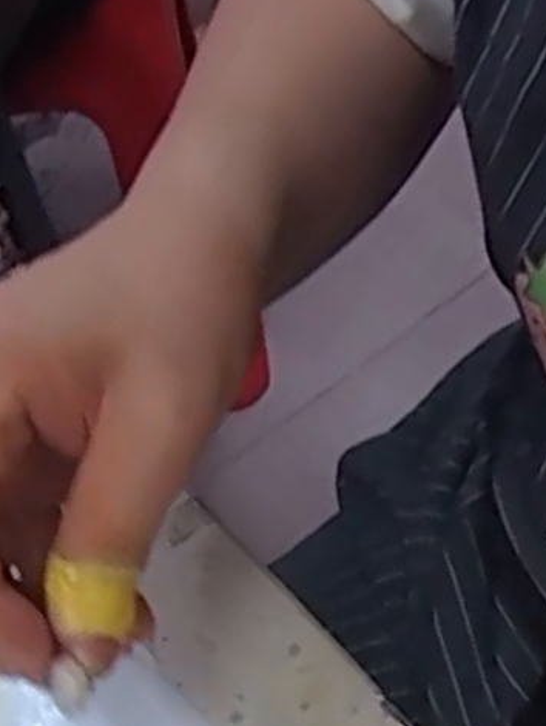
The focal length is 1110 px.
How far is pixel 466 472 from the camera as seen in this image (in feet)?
1.543

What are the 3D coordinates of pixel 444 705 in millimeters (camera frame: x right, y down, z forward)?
(69, 137, 434)

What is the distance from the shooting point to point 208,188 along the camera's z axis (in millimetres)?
287

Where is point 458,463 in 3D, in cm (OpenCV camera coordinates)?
(8.0, 4.4, 48.0)

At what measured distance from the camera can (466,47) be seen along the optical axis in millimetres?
332

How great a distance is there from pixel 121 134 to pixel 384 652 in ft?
2.034

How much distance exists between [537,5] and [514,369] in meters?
0.184

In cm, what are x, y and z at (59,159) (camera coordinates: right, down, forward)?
(-26.2, -24.4, 140.8)

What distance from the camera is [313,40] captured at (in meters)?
0.354

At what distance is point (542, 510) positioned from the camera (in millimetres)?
394

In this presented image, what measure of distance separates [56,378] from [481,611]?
0.253 metres

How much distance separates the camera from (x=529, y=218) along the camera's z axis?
0.320m

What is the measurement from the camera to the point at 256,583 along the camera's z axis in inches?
12.36

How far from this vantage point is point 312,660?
298 millimetres

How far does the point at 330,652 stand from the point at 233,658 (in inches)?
1.06

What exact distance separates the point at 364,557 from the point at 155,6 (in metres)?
0.636

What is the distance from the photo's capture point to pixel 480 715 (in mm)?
417
